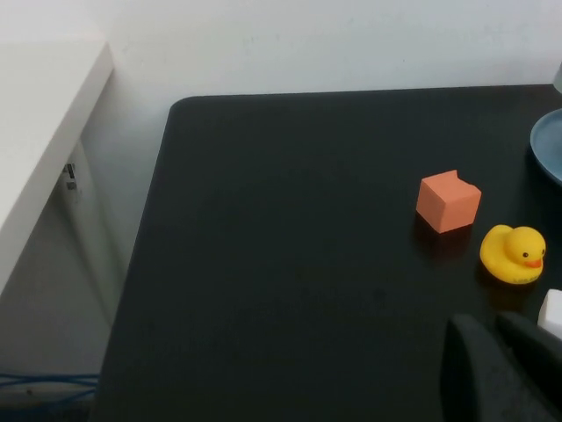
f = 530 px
Between the yellow duck at x=514, y=253 and the spot at pixel x=422, y=48, what's the distance?
Answer:
35.7 centimetres.
Between the spot at pixel x=230, y=335 and the orange cube at x=448, y=200, what's the distance?
Answer:
22.3 centimetres.
Between the spot at pixel x=267, y=98 and the spot at pixel x=413, y=357, what's the distance?
Answer:
42.1 centimetres.
